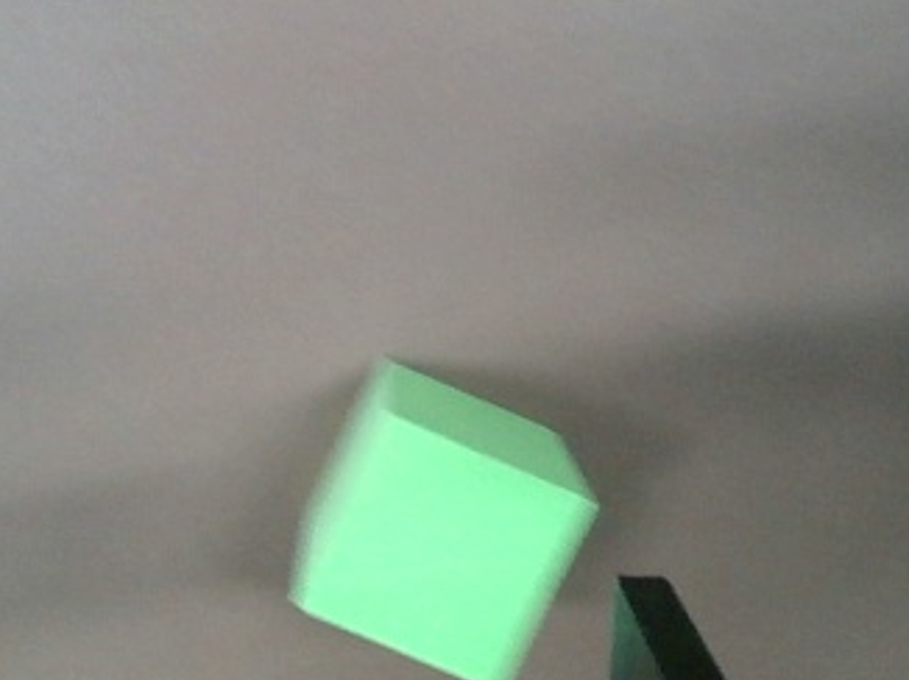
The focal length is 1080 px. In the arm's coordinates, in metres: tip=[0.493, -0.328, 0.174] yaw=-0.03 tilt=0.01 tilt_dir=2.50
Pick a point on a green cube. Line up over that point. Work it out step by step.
Green cube: at (441, 519)
Spot straight below the gripper: (335, 369)
Offset right in the picture ~ 0.030 m
Offset up in the picture ~ -0.027 m
Picture right, in the arm's axes = (cos(yaw), sin(yaw)) = (cos(-0.03), sin(-0.03)) = (1.000, -0.030)
Picture up, in the arm's axes = (-sin(yaw), cos(yaw)) = (0.030, 1.000)
Move = offset right * picture right + offset up * picture up = 0.030 * (1.000, -0.030) + (-0.027) * (0.030, 1.000) = (0.029, -0.028) m
New position = tip + move = (0.493, -0.328) + (0.029, -0.028) = (0.522, -0.356) m
Distance to move = sqrt(0.029**2 + (-0.028)**2) = 0.040 m
Lined up to begin with (within 0.02 m)? 0.040 >= 0.02, so no
